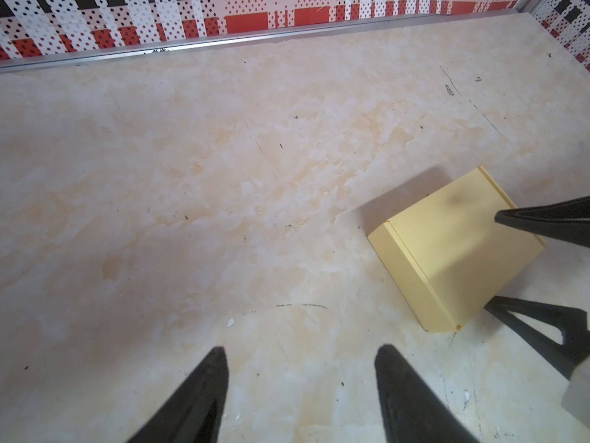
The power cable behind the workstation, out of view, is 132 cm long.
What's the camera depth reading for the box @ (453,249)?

I'd estimate 23.1 cm.

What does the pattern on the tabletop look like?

It has a mottled, marble-like pattern in pale cream with light orange-tan patches.

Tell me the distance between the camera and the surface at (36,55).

Somewhere near 31.5 cm.

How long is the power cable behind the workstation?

The power cable is 132 cm long.

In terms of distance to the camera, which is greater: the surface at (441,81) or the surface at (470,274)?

That's the surface at (441,81).

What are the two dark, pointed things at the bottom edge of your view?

Gripper fingers

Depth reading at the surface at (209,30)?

37.5 cm or so.

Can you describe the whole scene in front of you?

A yellow box-like object sits tilted on a pale, marbled surface, with two dark pointed prongs reaching in from the right on either side of it. Two dark gripper fingers show at the bottom, and a red, black and white patterned material runs along the top behind a metallic edge.

